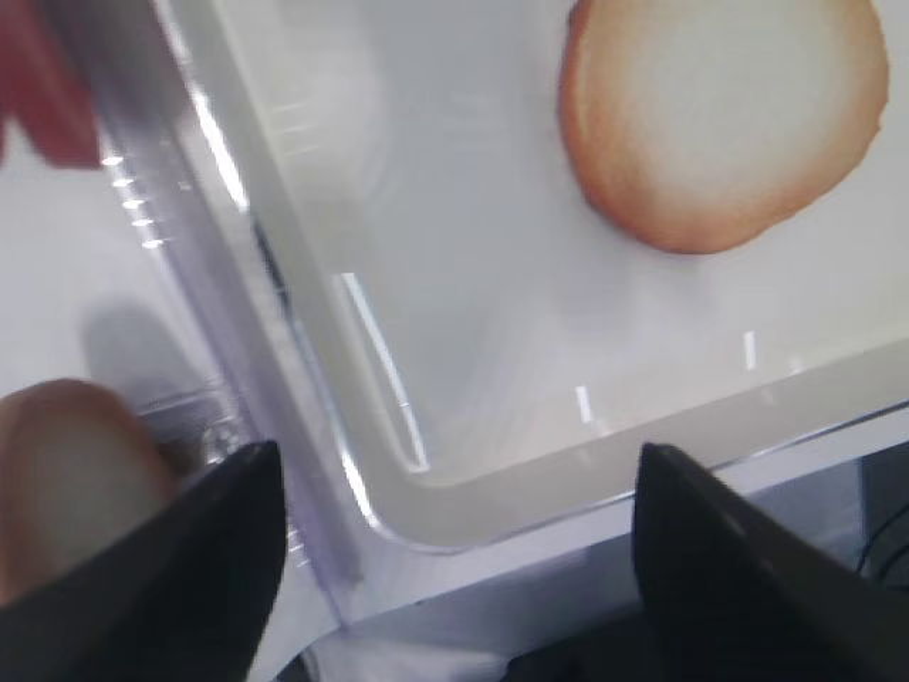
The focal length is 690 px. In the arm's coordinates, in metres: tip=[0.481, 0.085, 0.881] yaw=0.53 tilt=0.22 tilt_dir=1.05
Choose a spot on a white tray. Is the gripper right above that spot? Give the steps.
White tray: at (506, 344)
Spot straight below the gripper: (394, 313)
Offset right in the picture: about 0.036 m
Offset up in the picture: about -0.013 m
Picture right, in the arm's axes = (cos(yaw), sin(yaw)) = (cos(0.53), sin(0.53)) = (0.863, 0.506)
Picture up, in the arm's axes = (-sin(yaw), cos(yaw)) = (-0.506, 0.863)
Move = offset right * picture right + offset up * picture up = 0.036 * (0.863, 0.506) + (-0.013) * (-0.506, 0.863) = (0.038, 0.007) m
New position = tip + move = (0.481, 0.085) + (0.038, 0.007) = (0.519, 0.092) m
Length of the move = sqrt(0.038^2 + 0.007^2) = 0.039 m
Lined up (within 0.02 m)? 0.039 >= 0.02, so no
